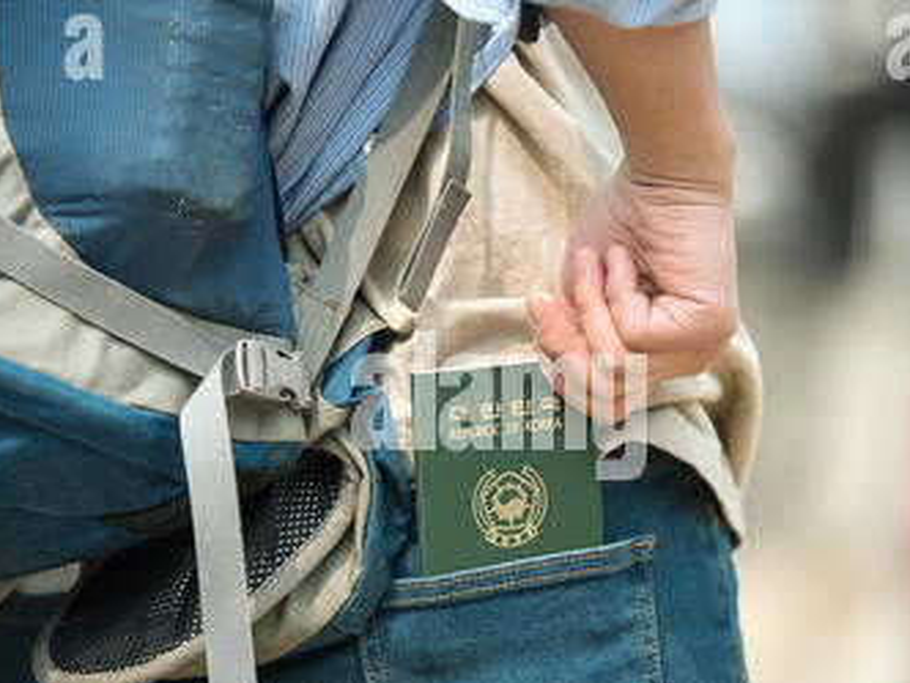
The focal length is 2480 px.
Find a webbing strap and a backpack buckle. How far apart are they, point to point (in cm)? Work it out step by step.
Webbing strap: pixel (226, 593), depth ~ 114.1 cm
Backpack buckle: pixel (272, 374), depth ~ 115.0 cm
Gap in the image plane ~ 10.3 cm
Depth gap = 115.0 - 114.1 = 0.9 cm
Straight-line distance = sqrt(gap in the image plane**2 + depth gap**2) = sqrt(10.3**2 + 0.9**2) = 10.3 cm
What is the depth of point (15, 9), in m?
1.096
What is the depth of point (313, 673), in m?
1.228
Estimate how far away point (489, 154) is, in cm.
125.1
